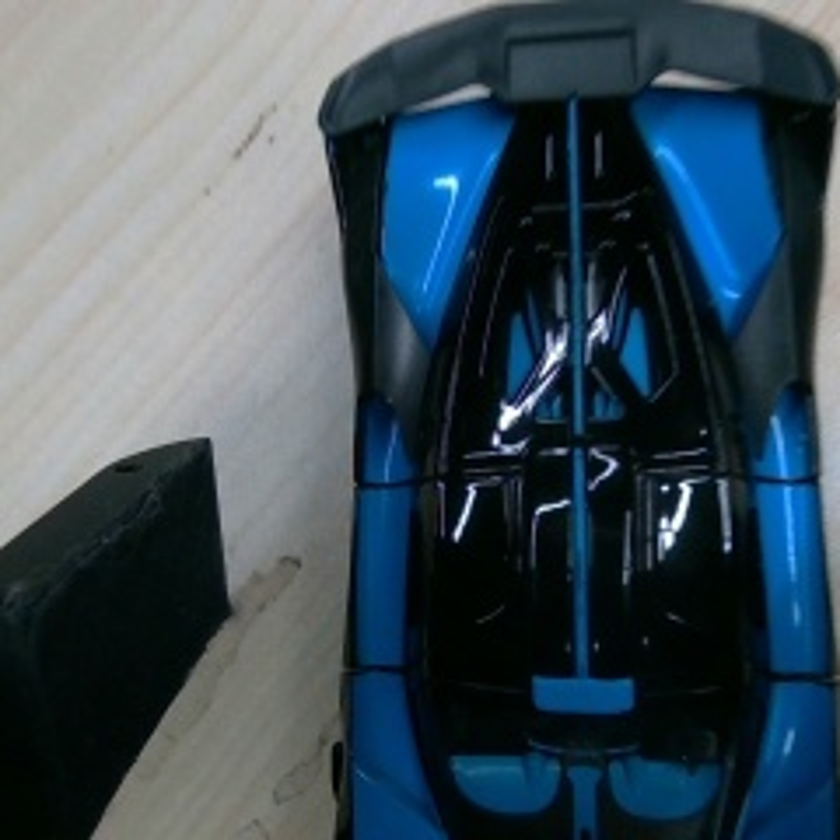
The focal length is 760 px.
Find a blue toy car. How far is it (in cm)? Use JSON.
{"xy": [589, 694], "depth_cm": 8.9}
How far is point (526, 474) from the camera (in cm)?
9.2
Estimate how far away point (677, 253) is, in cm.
9.3
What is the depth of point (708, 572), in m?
0.090
